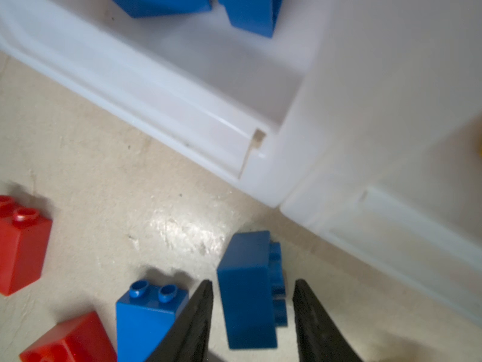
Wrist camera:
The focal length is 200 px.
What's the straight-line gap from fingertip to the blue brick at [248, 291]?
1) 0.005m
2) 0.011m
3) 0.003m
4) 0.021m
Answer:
4
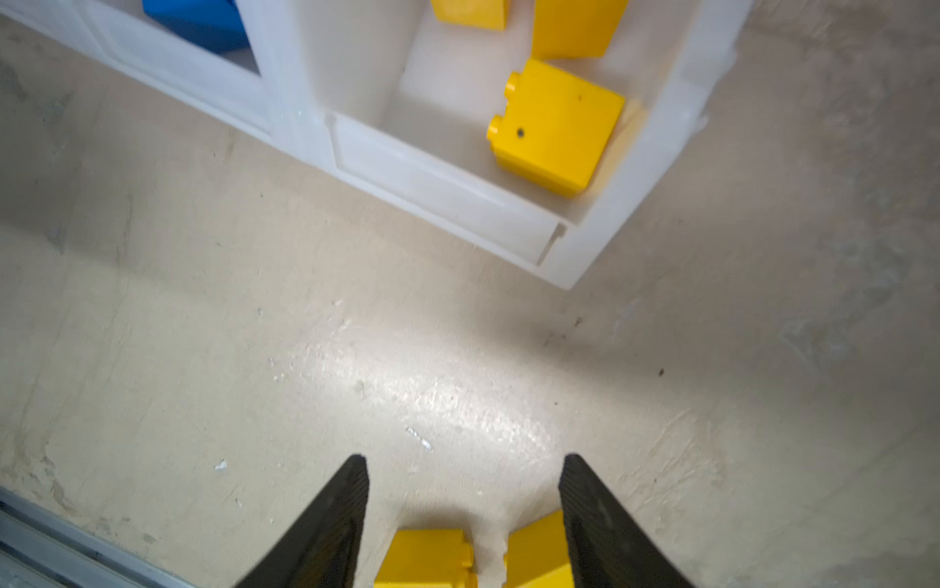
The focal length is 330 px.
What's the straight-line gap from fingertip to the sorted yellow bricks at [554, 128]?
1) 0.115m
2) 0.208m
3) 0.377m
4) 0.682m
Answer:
1
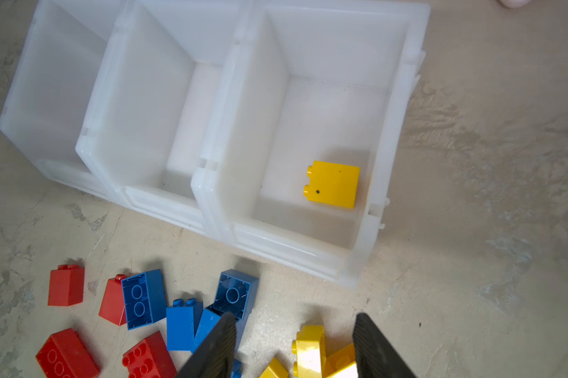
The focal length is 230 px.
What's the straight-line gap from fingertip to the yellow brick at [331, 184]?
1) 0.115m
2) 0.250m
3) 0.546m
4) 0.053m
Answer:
1
